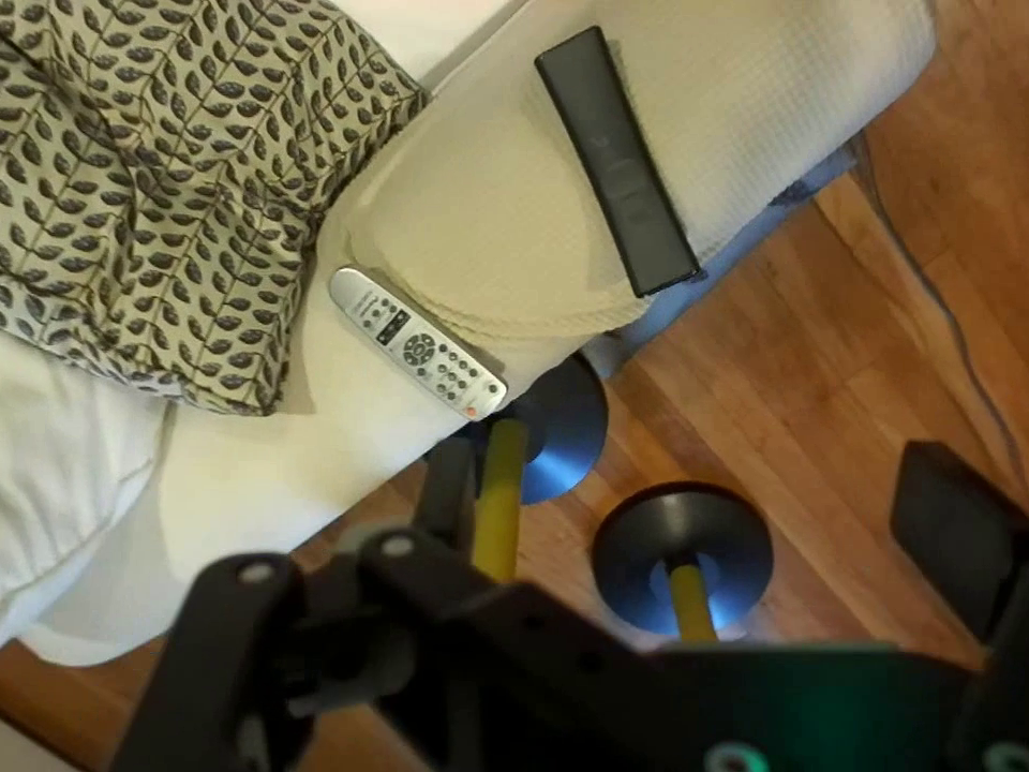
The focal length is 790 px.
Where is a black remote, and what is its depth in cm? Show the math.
Location: (577, 68)
Endpoints: (566, 41), (671, 285)
Size in the image = sqrt((671 - 566)**2 + (285 - 41)**2) = 266 px
Physical size ~ 18.7 cm
Distance from the camera = focal length * physical size / size in the image = 790 * 18.7 / 266 = 55.5 cm
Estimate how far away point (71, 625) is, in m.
0.784
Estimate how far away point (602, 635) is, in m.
0.090
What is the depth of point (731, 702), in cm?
8.1
